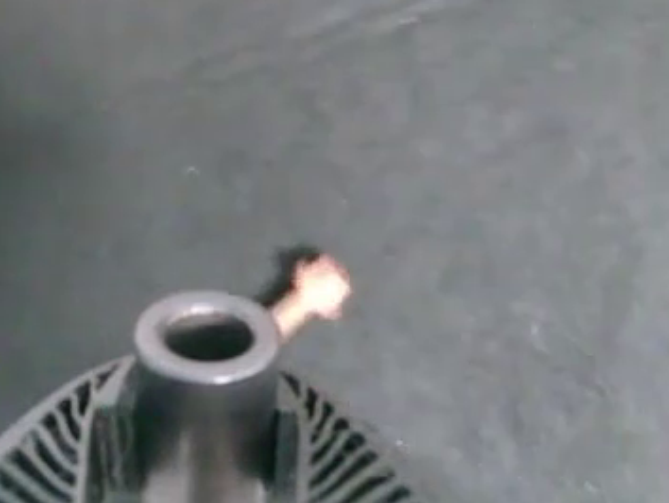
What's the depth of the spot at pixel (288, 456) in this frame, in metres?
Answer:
0.118 m
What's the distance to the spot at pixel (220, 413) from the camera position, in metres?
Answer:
0.111 m
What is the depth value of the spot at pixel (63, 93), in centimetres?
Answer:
29.8 cm
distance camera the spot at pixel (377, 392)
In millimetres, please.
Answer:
285 mm
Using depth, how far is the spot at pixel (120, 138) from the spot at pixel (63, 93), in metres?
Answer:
0.027 m
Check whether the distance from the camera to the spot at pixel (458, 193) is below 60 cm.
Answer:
yes
